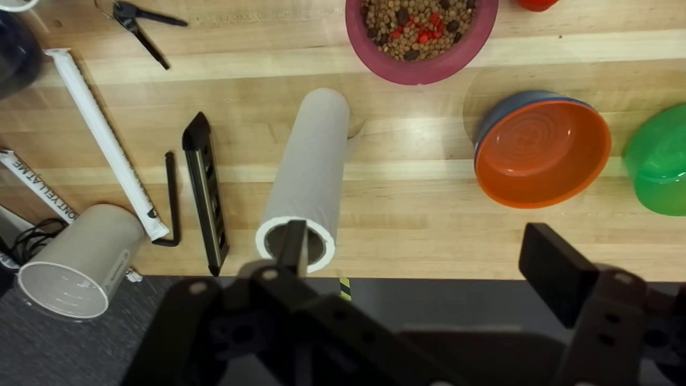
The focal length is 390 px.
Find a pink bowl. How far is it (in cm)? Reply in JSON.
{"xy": [412, 72], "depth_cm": 35.5}
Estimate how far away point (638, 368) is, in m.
0.07
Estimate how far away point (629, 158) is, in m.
0.41
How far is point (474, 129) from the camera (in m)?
0.42
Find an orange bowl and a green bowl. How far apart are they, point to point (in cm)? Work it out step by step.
Orange bowl: at (541, 156), depth: about 41.6 cm
Green bowl: at (662, 161), depth: about 41.6 cm
Difference across the image: about 12.8 cm
Depth difference = 41.6 - 41.6 = 0.0 cm
Total distance = sqrt(difference across the image^2 + depth difference^2) = sqrt(12.8^2 + 0.0^2) = 12.8 cm
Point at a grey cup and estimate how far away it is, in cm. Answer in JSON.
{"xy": [81, 262], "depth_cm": 44.2}
